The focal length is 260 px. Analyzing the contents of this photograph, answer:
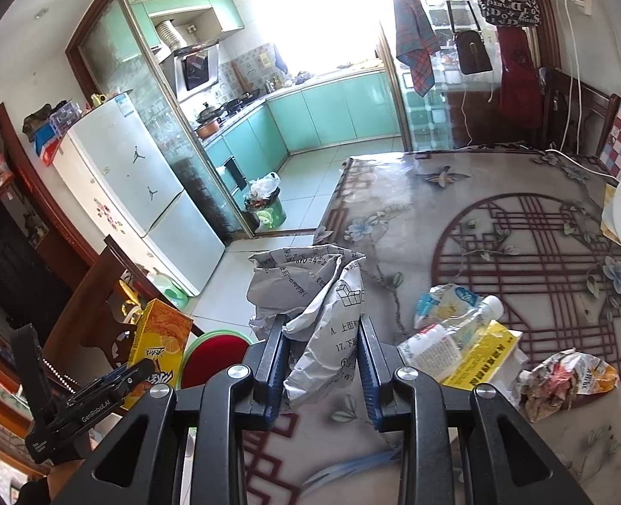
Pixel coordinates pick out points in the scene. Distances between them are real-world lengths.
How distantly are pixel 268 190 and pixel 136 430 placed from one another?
1.853 m

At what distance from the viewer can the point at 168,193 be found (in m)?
1.524

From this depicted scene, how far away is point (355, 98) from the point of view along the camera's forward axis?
7.403 feet

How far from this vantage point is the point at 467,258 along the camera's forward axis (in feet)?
1.226

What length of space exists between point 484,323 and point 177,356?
353 mm

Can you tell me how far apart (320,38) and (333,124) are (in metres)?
1.093

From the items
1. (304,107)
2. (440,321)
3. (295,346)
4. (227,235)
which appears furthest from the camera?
(304,107)

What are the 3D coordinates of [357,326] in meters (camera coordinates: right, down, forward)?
(0.020, 0.031, 0.106)

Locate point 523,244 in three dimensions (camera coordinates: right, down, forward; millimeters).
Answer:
(361, -14, 342)

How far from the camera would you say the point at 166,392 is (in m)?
0.064

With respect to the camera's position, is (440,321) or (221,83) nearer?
(440,321)

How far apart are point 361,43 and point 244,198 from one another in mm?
2099

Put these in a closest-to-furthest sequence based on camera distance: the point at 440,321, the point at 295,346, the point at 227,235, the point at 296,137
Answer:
the point at 295,346 → the point at 440,321 → the point at 227,235 → the point at 296,137

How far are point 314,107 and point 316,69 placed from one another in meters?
0.596

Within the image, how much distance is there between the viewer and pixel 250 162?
7.656 ft

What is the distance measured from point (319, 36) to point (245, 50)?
0.968 m

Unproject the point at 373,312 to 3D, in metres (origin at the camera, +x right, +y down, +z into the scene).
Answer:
(0.093, 0.088, 0.376)

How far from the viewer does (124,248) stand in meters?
1.553

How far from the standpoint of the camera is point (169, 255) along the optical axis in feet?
5.028

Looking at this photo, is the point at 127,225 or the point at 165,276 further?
the point at 165,276

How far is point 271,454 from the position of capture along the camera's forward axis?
0.885ft

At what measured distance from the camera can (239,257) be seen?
191.0 centimetres

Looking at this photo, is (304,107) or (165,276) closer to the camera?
(165,276)
